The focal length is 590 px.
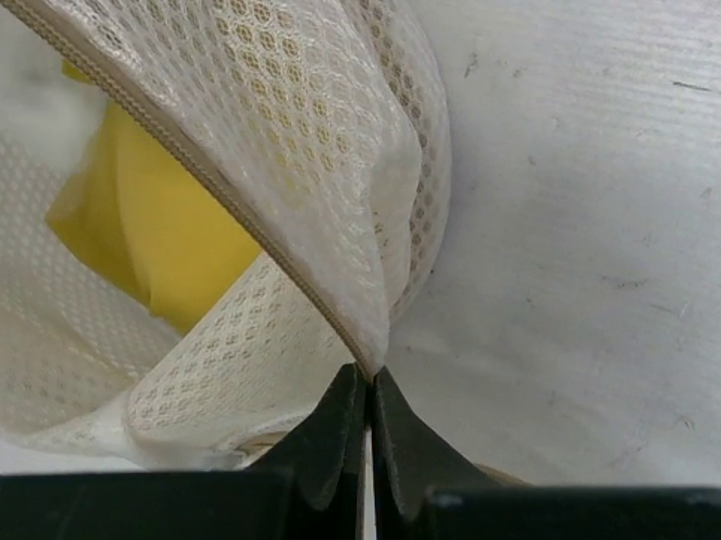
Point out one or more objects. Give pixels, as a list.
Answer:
- zip tape (232, 205)

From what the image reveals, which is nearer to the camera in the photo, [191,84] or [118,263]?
[191,84]

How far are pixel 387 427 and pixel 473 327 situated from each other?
0.339 feet

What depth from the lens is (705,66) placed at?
0.519ft

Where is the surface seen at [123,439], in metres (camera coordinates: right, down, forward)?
(-0.060, 0.043, 0.147)

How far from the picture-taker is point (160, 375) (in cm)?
14.6

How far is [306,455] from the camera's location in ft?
0.293

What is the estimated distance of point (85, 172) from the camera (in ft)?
0.703

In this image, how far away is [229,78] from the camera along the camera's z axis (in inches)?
4.64

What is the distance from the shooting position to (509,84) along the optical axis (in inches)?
7.12

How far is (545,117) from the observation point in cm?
17.8

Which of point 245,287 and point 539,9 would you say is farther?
point 539,9

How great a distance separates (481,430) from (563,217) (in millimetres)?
79

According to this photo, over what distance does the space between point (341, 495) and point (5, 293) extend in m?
0.166

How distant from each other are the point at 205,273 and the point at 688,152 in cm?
15.2

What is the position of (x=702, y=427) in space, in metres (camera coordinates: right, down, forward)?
(0.104, 0.048, 0.173)

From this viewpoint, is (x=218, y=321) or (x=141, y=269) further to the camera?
(x=141, y=269)

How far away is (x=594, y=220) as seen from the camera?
177 mm
